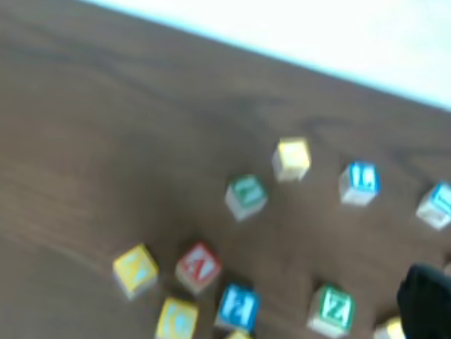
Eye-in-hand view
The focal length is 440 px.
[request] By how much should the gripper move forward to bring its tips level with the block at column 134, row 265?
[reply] About 22.5cm, forward only.
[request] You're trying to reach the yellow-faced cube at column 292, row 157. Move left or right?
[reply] Right for the yellow-faced cube at column 292, row 157.
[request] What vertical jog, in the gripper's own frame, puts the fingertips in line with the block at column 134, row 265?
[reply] The up/down offset of the block at column 134, row 265 from the tool axis, in the gripper's own frame, is 19.9cm down.
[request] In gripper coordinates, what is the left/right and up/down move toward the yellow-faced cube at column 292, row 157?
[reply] The in-plane displacement from the gripper axis to the yellow-faced cube at column 292, row 157 amounts to 11.4cm to the right and 15.4cm down.
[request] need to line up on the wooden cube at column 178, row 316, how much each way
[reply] The offset is 0.6cm to the left and 22.3cm down.
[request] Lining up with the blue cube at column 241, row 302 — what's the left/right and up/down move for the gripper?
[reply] 4.8cm to the right and 22.1cm down to line up with the blue cube at column 241, row 302.
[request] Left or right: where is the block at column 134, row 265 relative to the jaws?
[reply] Going by the photo, left.
